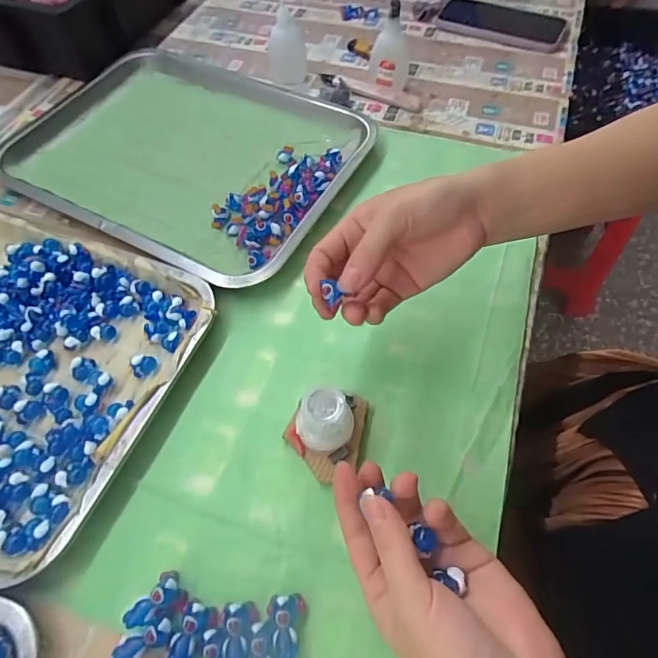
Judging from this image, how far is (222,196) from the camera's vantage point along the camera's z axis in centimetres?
45.6

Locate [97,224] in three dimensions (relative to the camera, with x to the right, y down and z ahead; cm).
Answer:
(-21.4, -9.7, 41.7)

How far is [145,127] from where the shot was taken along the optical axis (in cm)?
50.2

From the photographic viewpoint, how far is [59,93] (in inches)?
22.30

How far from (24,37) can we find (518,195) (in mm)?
613

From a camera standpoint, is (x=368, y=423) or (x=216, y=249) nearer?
(x=368, y=423)

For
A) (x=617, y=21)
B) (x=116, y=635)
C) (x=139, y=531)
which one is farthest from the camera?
(x=617, y=21)

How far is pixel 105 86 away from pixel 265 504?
0.55 meters

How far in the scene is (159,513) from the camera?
29.9 centimetres

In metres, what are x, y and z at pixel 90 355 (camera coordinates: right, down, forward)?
(-0.191, 0.021, 0.362)

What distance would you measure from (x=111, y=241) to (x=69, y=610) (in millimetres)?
282

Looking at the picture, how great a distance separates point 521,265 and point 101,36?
0.58m

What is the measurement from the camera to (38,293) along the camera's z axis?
38.4 cm

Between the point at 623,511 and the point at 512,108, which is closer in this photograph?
the point at 623,511

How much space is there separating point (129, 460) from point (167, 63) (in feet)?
1.63

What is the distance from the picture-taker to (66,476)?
11.95 inches

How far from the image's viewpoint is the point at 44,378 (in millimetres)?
352

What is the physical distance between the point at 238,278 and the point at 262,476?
0.16m

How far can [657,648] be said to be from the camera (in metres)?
0.24

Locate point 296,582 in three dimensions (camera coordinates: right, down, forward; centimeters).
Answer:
(-2.0, 15.1, 27.6)

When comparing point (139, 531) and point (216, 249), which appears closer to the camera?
point (139, 531)

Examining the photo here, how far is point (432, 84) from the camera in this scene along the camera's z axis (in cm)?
55.1

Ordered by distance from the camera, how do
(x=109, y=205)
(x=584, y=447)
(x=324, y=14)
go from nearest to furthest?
1. (x=584, y=447)
2. (x=109, y=205)
3. (x=324, y=14)
